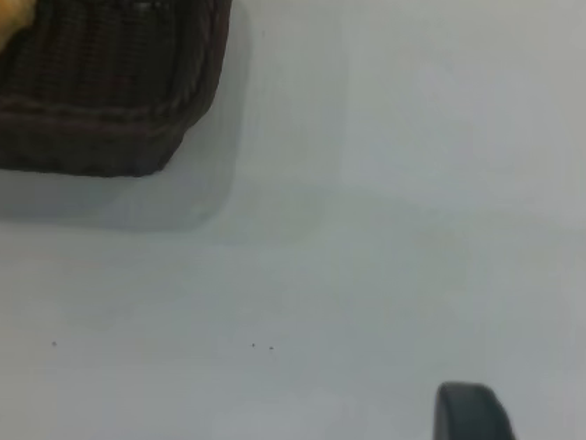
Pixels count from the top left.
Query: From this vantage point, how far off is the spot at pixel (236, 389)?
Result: 44.4cm
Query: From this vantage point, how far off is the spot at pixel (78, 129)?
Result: 42.6cm
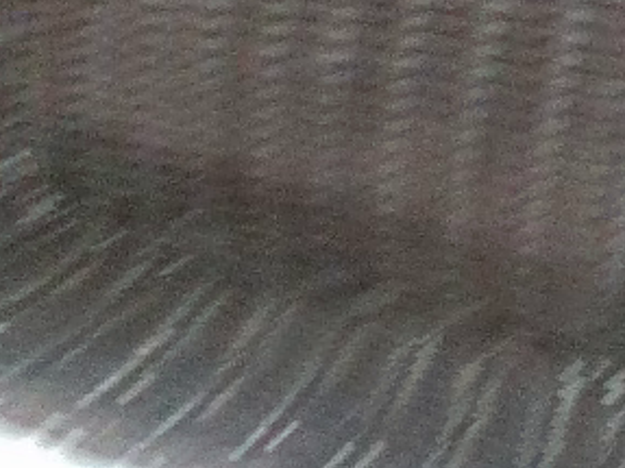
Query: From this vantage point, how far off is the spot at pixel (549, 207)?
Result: 36.6cm
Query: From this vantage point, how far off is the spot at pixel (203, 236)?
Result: 41.4cm
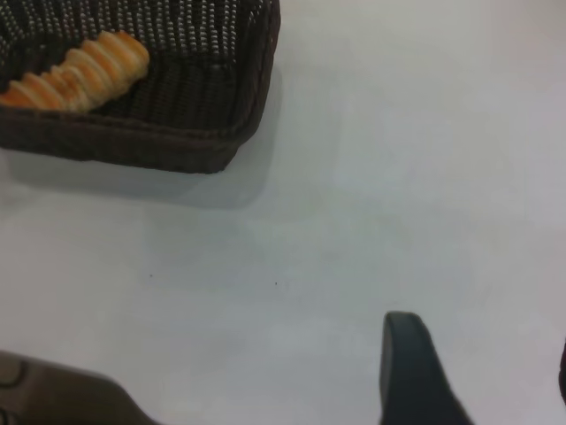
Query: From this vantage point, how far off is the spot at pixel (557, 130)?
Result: 55.2cm
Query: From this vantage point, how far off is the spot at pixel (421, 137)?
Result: 54.2cm
